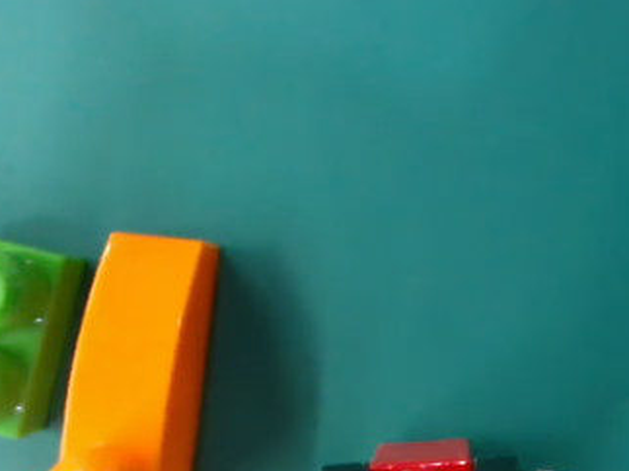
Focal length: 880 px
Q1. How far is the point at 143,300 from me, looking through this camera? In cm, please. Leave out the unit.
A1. 29.1

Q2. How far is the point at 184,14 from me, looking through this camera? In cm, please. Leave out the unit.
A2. 32.6

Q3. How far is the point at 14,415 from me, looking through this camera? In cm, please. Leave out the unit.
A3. 30.5

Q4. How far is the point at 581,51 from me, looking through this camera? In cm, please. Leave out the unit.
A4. 30.4

